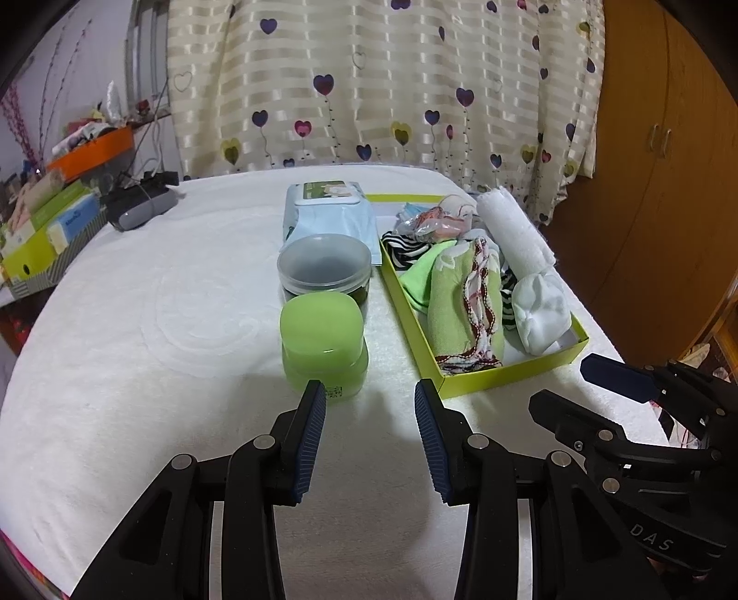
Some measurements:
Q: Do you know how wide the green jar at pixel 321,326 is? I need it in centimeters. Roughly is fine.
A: Approximately 5 centimeters
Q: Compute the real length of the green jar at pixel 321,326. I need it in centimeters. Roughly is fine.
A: Approximately 7 centimeters
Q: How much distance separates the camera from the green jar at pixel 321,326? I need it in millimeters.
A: Approximately 155 millimeters
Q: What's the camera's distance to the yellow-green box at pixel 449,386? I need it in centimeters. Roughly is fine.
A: Approximately 17 centimeters
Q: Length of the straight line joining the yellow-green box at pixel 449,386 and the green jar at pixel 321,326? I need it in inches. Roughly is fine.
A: Approximately 4 inches
